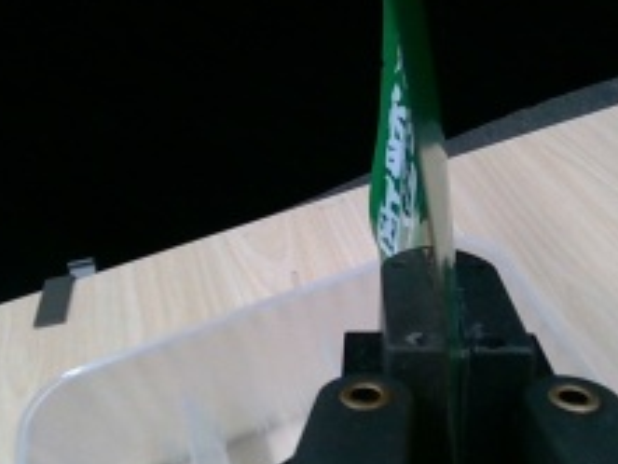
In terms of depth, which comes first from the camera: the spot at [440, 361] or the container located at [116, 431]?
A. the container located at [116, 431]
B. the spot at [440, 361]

B

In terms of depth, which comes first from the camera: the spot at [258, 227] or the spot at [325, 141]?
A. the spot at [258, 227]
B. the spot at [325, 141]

A

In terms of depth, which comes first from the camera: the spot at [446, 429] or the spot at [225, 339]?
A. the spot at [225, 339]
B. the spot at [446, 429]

B

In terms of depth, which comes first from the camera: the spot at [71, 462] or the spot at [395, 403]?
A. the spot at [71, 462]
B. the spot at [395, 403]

B

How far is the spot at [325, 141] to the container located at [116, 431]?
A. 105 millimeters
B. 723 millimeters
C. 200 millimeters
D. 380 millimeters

B

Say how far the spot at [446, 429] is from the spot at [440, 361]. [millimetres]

9 millimeters

